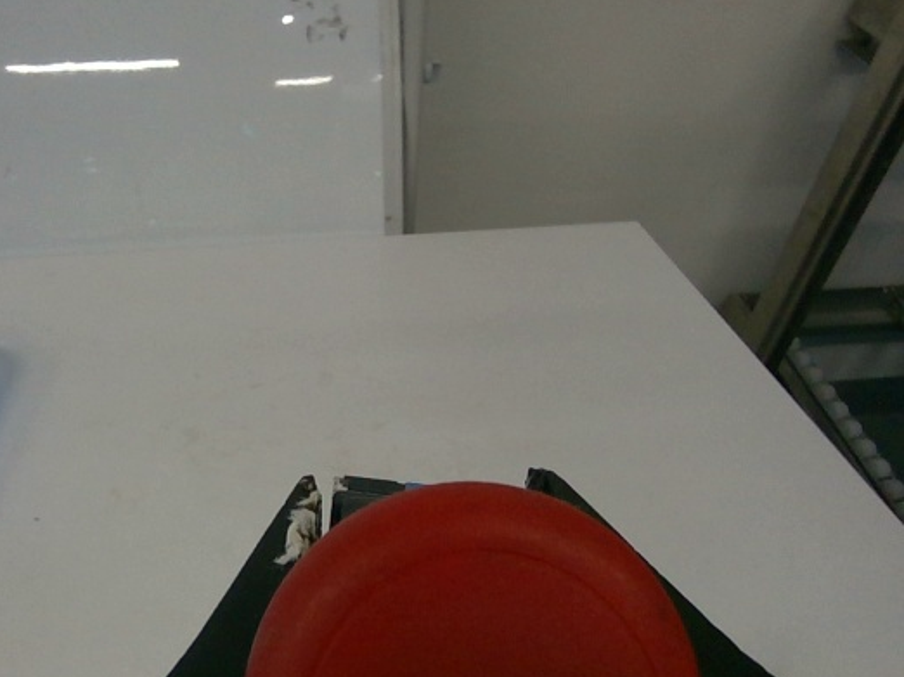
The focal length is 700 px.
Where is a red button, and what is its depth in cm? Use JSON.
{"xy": [477, 624], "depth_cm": 6.3}
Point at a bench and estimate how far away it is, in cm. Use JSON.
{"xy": [316, 380], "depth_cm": 52.9}
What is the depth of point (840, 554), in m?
0.429
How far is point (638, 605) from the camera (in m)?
0.064
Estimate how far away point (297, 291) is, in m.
0.616
